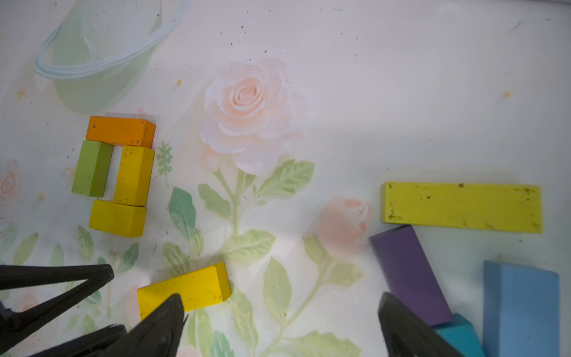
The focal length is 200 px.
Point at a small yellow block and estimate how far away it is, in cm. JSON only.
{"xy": [133, 177], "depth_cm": 21.0}
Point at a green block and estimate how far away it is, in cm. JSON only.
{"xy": [90, 180], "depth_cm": 22.5}
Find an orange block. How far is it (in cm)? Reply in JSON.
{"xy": [131, 131], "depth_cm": 21.7}
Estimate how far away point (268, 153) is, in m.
0.189
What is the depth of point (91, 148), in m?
0.229
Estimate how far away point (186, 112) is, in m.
0.219
